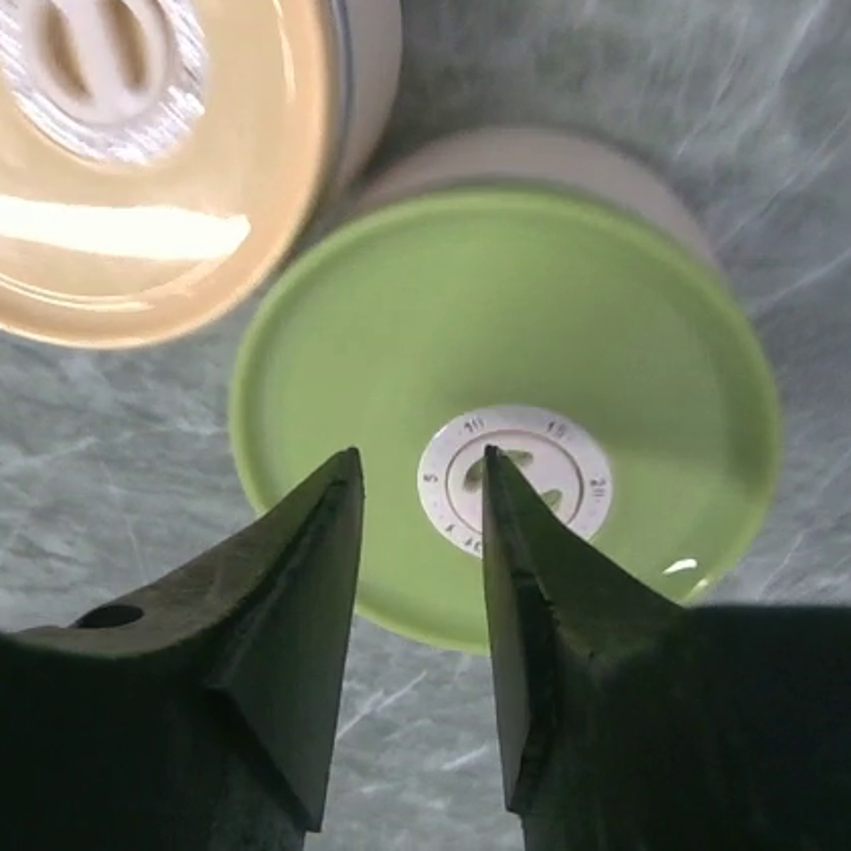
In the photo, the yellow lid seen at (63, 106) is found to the left of the gripper.
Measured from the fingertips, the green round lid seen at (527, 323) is 3.4 centimetres away.
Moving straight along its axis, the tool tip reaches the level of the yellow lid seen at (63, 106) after 5.3 centimetres.
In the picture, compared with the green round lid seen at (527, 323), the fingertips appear lower.
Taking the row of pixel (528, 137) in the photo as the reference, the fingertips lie below it.
